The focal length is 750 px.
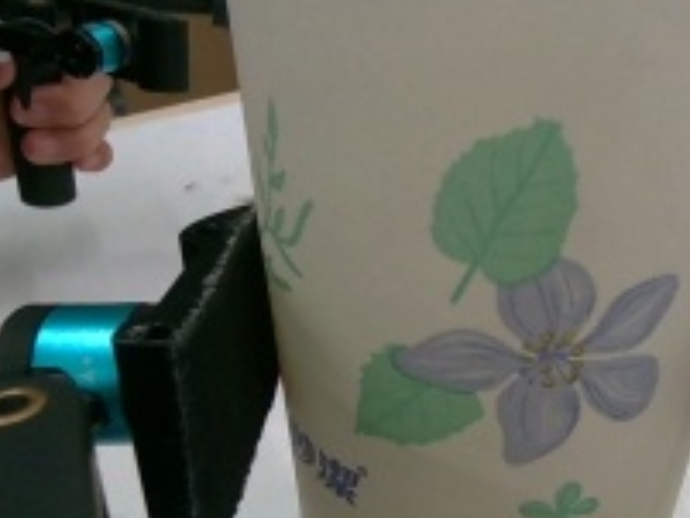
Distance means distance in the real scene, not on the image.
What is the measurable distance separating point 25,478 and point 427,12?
50mm

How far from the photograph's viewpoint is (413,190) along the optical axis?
0.07 m

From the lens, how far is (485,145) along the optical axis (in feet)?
0.21

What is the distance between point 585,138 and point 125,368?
0.05 m

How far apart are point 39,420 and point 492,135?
0.05 metres

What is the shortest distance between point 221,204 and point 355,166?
36.6 centimetres

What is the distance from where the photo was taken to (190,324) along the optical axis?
0.08 meters

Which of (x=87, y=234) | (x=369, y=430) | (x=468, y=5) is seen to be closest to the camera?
(x=468, y=5)

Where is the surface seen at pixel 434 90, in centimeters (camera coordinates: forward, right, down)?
(6.5, 0.8, -1.4)

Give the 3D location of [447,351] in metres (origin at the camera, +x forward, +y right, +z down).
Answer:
(0.074, 0.010, 0.009)

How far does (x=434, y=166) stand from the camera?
68 millimetres

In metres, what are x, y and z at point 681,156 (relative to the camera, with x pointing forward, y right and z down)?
(0.066, 0.031, -0.010)

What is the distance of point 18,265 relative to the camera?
39.1 centimetres

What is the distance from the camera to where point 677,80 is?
63 millimetres

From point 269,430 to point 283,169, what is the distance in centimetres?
20.3

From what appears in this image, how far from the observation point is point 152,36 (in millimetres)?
243

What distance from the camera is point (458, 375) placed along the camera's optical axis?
7.4 cm

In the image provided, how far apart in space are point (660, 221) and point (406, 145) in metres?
0.03

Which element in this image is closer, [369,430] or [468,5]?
[468,5]

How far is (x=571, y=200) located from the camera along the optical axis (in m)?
0.07

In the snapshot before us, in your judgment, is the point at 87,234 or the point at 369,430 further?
the point at 87,234

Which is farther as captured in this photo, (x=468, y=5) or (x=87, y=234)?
(x=87, y=234)

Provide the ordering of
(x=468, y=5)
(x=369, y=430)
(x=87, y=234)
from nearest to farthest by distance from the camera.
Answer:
(x=468, y=5), (x=369, y=430), (x=87, y=234)
